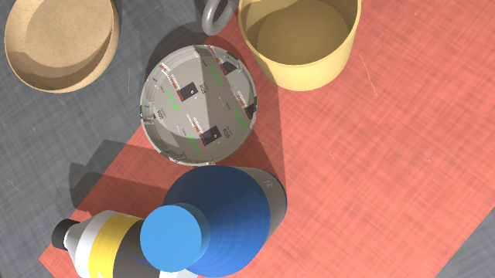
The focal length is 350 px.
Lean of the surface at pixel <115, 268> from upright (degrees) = 81°
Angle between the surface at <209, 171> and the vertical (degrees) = 28°
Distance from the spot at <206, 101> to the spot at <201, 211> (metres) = 0.211 meters
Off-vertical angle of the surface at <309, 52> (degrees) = 90°
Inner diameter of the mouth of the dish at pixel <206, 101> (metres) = 0.121 meters
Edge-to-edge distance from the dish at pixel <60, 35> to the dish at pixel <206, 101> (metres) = 0.056 meters
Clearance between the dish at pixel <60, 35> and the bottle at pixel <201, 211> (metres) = 0.187 meters
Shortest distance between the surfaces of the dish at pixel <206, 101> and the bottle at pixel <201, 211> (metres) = 0.016 meters
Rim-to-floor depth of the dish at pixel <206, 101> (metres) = 0.019 meters
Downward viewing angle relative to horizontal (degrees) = 77°
